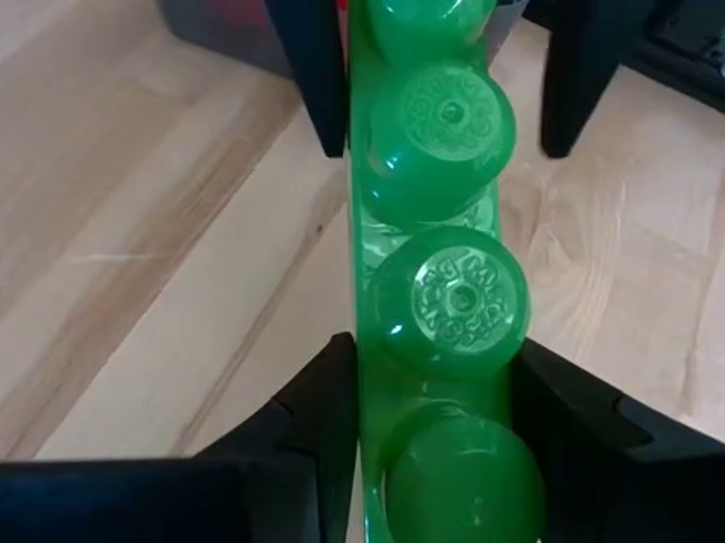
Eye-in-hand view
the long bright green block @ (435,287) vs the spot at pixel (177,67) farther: spot at pixel (177,67)
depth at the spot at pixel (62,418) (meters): 0.19
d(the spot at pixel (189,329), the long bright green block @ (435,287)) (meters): 0.16
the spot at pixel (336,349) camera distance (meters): 0.10
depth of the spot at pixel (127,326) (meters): 0.21
